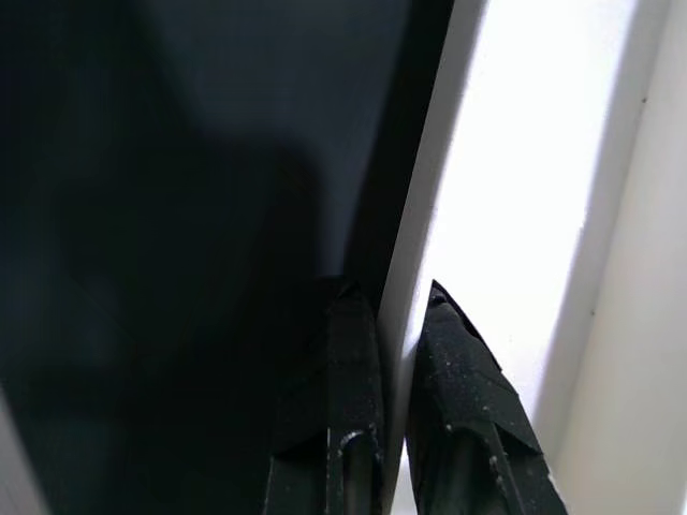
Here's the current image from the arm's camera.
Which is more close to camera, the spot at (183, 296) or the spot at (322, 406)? spot at (322, 406)
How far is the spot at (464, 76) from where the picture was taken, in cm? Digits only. 7.1
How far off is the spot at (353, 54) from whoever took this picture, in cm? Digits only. 9.9
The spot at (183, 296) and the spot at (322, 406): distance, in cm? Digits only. 4.9
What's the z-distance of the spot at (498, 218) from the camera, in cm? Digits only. 11.8
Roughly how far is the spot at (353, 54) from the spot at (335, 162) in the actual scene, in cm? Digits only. 2.5
